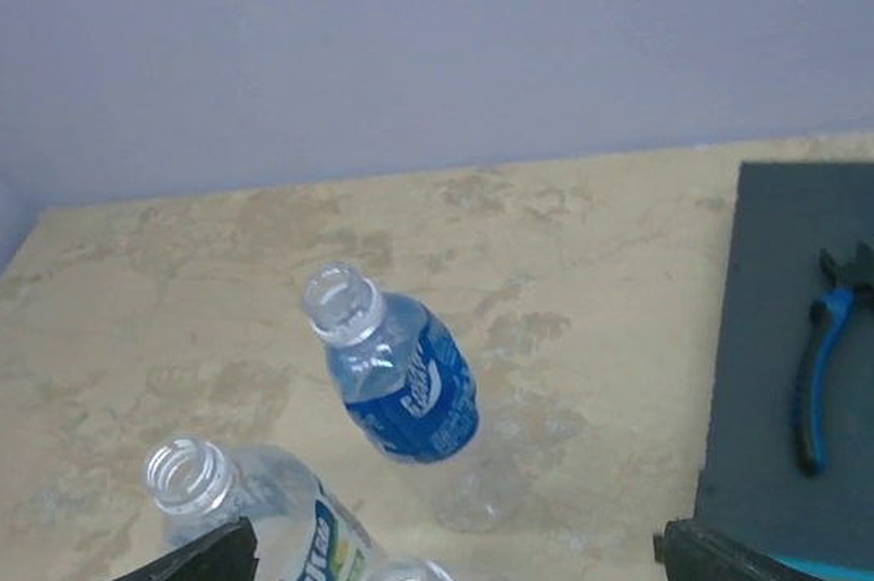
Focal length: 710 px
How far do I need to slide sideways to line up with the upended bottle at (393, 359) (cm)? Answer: 2.8 centimetres left.
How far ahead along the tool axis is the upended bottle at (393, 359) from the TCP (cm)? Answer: Roughly 14.3 centimetres.
